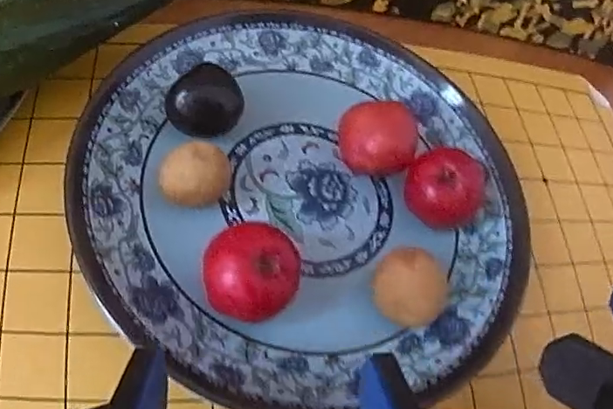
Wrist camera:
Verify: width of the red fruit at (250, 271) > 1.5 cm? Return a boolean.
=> True
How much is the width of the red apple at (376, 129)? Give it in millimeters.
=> 29 mm
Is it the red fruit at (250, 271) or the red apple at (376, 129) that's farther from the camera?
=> The red apple
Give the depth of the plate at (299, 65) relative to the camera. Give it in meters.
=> 0.23 m
